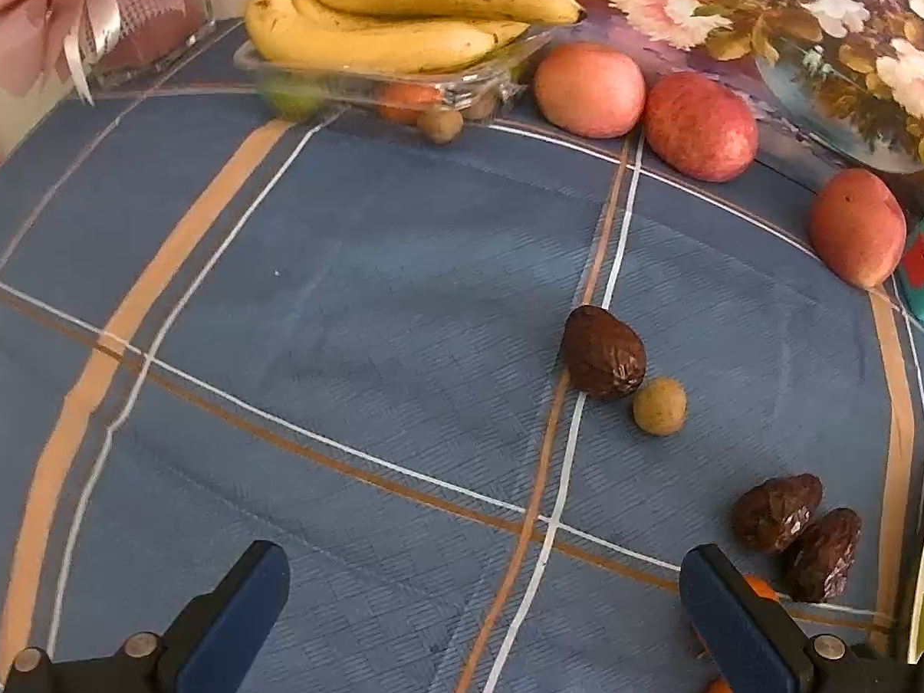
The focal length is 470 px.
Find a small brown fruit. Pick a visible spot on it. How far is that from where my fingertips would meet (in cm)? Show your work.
Where the fingertips would meet: at (478, 527), depth ≈ 13.1 cm
Small brown fruit: at (657, 408), depth ≈ 18.1 cm
Forward = object depth - fingertip depth = 18.1 - 13.1 = 5.0 cm
Right of the fingertips ≈ 7.2 cm
Down from the fingertips ≈ -3.3 cm
Total distance = √(forward² + right² + down²) = √(5.0² + 7.2² + (-3.3)²) = 9.4 cm
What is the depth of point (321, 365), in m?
0.196
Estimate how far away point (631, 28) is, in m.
0.242
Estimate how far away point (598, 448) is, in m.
0.192
